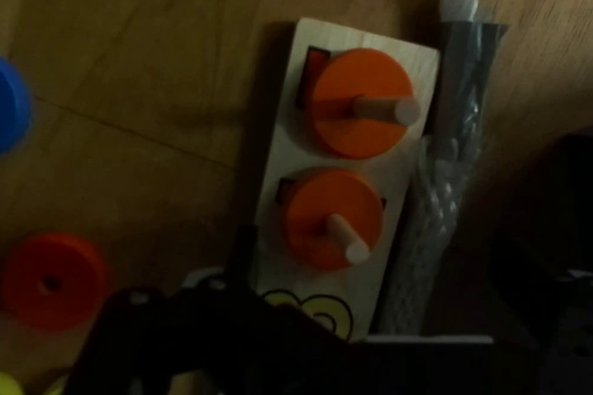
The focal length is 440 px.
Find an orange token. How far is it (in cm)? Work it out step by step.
Position in the image: (53, 284)
Endpoints: (40, 329), (68, 235)
Size in the image = sqrt((68 - 40)**2 + (329 - 235)**2) = 98 px
Real size ~ 3.8 cm
Depth = focal length * real size / size in the image = 440 * 3.8 / 98 = 17.1 cm
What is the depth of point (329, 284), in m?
0.171
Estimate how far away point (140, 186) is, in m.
0.168
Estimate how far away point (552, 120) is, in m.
0.180
